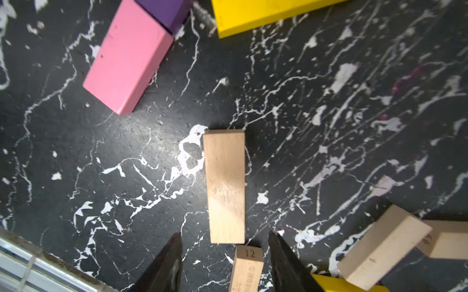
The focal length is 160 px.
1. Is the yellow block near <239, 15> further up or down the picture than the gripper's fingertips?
Up.
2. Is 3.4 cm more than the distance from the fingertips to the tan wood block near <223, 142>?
No.
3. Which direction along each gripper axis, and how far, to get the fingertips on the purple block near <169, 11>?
Left 3.4 cm, then up 11.1 cm, then forward 5.3 cm.
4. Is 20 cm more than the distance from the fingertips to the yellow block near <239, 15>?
Yes.
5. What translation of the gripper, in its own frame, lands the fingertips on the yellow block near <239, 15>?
Right 0.6 cm, then up 10.9 cm, then forward 5.2 cm.
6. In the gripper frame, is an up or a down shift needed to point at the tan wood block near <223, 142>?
Up.
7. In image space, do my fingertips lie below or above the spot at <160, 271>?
Above.
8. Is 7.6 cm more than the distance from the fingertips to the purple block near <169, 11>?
No.
